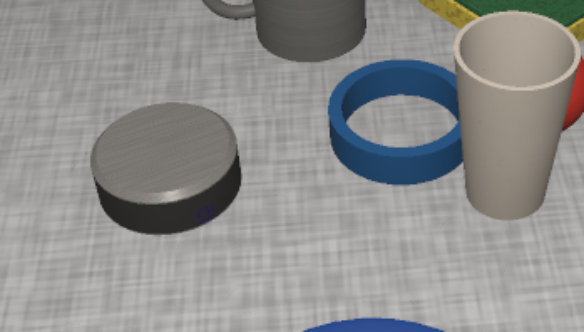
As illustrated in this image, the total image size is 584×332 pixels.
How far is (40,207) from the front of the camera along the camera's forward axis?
69.1 centimetres

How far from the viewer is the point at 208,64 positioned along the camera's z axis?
30.61 inches

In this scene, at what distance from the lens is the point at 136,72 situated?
77.6 centimetres

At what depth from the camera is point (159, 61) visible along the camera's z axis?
784mm

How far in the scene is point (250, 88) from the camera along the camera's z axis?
2.482ft

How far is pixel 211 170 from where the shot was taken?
0.653 metres

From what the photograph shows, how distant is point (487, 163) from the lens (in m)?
0.621
